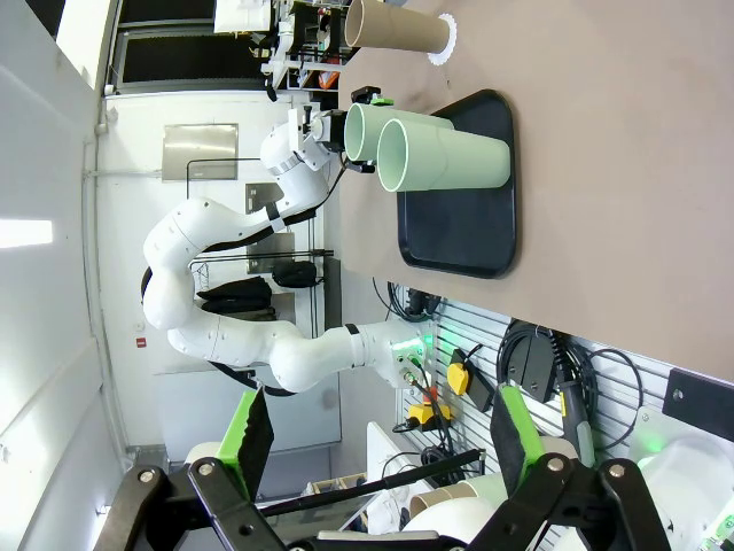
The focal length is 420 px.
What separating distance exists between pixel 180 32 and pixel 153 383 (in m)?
4.012

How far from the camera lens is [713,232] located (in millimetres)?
261

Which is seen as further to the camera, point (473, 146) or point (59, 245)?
point (59, 245)

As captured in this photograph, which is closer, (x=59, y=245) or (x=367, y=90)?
(x=367, y=90)

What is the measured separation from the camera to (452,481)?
0.905m

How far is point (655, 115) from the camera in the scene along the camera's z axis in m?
0.299

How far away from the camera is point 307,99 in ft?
13.606

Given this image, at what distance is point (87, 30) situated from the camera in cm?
305.8

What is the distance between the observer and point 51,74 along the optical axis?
2316 mm

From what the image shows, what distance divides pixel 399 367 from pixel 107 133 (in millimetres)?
4262

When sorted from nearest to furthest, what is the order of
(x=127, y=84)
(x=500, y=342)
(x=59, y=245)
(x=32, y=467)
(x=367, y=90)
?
(x=367, y=90) → (x=500, y=342) → (x=32, y=467) → (x=59, y=245) → (x=127, y=84)

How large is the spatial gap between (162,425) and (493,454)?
12.914 ft

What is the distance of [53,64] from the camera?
7.601ft

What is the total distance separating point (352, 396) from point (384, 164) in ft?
12.517

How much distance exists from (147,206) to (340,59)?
2.450m

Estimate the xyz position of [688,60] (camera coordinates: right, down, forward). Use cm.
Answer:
(28.3, -20.0, 24.8)

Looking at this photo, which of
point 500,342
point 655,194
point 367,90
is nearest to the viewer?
point 655,194

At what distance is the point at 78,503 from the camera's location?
2.685m

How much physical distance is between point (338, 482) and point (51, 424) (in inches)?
95.75

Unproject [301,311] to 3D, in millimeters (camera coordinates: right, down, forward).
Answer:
(-723, 261, 4444)

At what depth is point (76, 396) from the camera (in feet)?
9.857

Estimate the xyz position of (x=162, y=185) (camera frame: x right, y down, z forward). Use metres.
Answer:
(-2.137, -1.057, 3.884)

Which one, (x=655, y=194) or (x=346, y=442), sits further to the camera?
(x=346, y=442)
